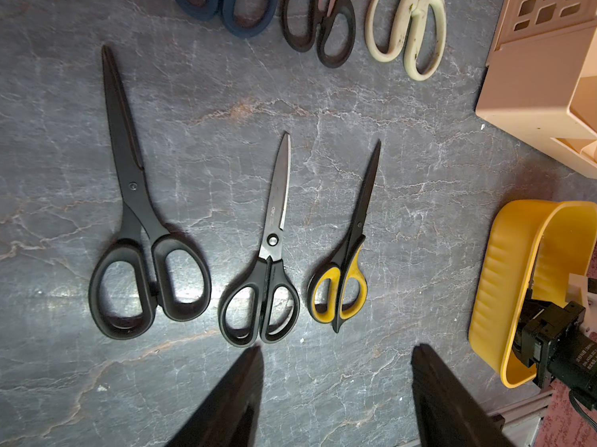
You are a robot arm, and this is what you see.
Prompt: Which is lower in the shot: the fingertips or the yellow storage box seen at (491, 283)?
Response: The fingertips.

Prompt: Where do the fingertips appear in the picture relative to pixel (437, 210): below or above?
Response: Below.

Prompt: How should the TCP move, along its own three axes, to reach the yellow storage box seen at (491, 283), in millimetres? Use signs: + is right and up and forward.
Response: +206, -159, +213

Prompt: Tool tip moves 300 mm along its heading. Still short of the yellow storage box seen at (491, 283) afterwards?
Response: No.

